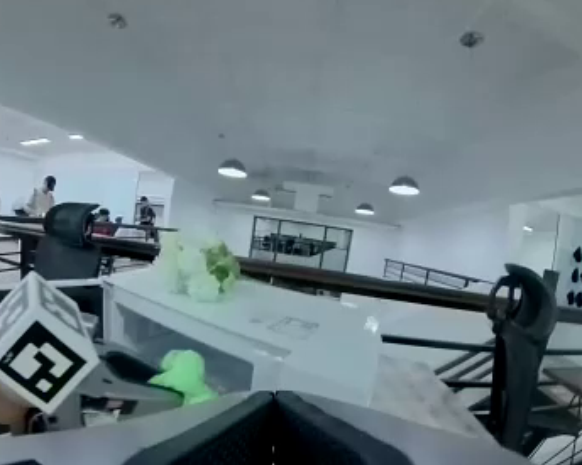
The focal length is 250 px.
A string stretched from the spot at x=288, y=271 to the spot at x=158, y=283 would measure 2.0 feet.
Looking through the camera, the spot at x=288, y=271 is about 3.2 feet away.
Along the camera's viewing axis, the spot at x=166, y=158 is 18.4 feet out.
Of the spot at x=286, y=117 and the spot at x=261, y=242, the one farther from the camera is the spot at x=261, y=242.
